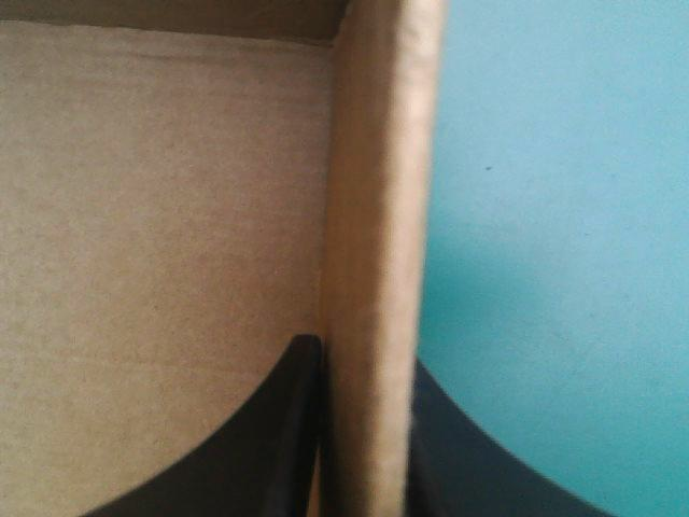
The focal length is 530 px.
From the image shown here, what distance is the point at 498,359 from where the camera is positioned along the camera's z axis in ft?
0.502

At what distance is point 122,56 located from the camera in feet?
0.429

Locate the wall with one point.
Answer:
[377,215]

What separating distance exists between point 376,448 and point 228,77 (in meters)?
0.095

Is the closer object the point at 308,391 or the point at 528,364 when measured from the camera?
the point at 308,391

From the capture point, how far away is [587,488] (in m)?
0.159

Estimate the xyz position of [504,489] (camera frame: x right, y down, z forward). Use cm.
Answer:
(2.0, 3.1, 6.6)

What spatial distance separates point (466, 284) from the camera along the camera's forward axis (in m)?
0.150

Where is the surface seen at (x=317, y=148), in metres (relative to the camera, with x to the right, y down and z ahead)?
(-0.007, -0.021, 0.132)

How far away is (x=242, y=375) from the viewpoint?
144 mm

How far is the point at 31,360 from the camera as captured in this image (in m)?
0.147

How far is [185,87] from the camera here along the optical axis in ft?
0.430

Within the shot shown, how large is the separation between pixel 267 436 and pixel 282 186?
70mm

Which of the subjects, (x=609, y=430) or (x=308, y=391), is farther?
(x=609, y=430)

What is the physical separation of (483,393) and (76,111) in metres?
0.134

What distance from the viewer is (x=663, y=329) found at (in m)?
0.149

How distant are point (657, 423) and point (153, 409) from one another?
0.467ft
